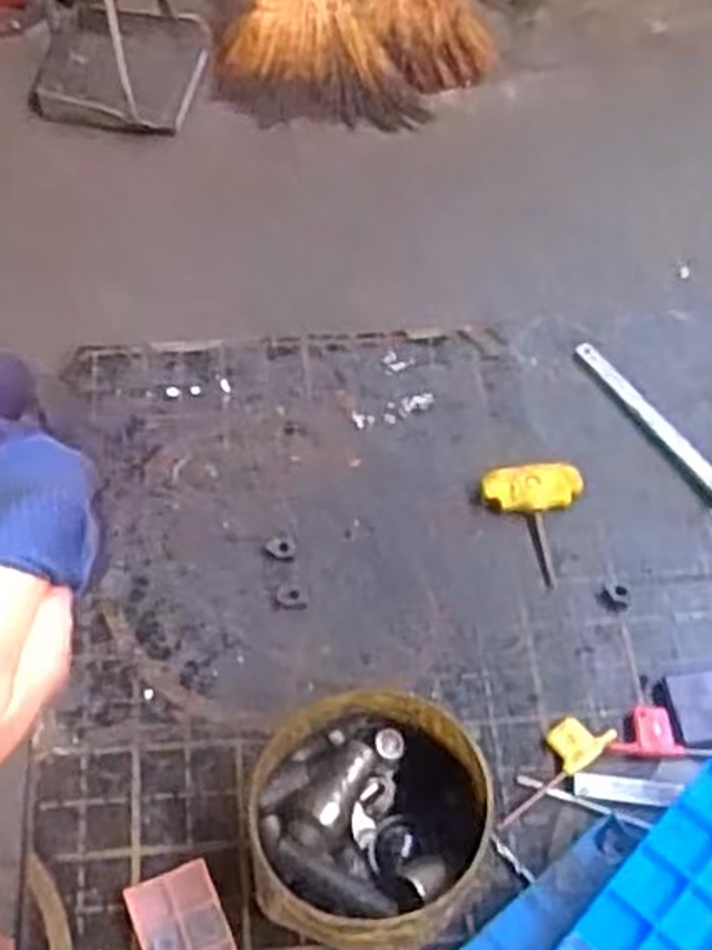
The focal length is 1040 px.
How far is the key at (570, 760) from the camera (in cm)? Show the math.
Edge pixels: (496, 828), (617, 735)
Actual size ≈ 7.8 cm
Apparent size = √((617 − 496)² + (828 − 735)²) = 153 px
Distance from the camera = focal length × actual size / apparent size = 1040 × 7.8 / 153 = 53.0 cm
